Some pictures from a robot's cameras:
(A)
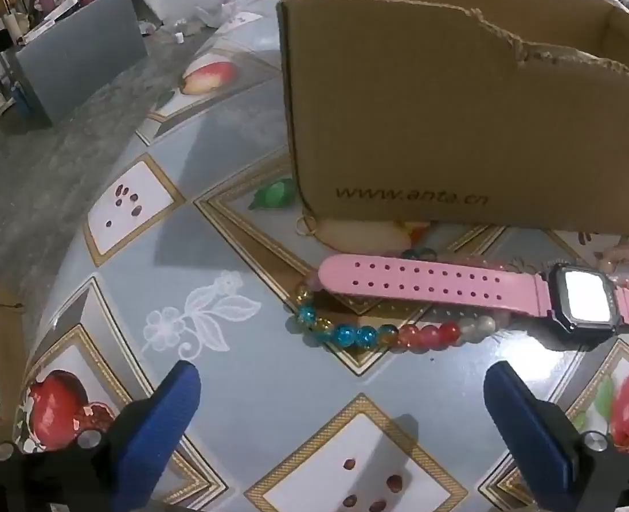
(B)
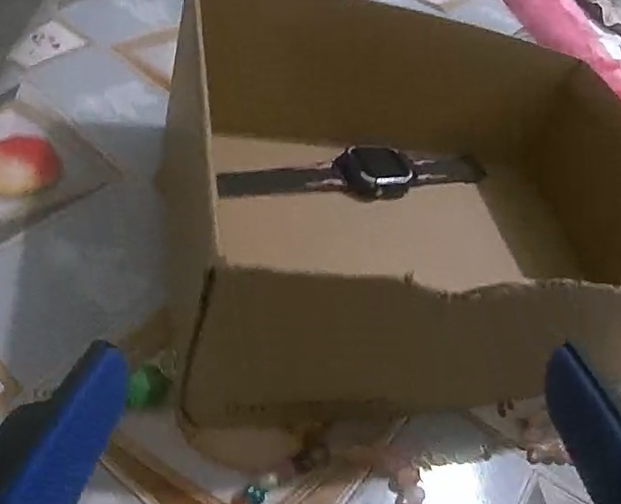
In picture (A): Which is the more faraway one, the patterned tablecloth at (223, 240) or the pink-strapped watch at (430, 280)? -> The patterned tablecloth.
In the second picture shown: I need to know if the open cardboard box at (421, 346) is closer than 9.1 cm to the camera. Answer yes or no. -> No.
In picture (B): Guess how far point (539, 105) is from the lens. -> 43 cm.
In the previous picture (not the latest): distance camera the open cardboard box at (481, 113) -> 12 cm.
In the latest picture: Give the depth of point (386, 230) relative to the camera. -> 35 cm.
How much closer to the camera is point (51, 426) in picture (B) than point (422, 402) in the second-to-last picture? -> 5 cm.
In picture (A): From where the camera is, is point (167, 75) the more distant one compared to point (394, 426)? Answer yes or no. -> Yes.
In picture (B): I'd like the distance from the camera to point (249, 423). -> 24 cm.
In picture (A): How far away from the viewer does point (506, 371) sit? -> 9 cm.
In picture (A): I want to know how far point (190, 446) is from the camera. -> 13 cm.
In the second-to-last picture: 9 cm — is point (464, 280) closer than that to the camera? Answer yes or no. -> No.
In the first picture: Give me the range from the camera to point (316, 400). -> 14 cm.
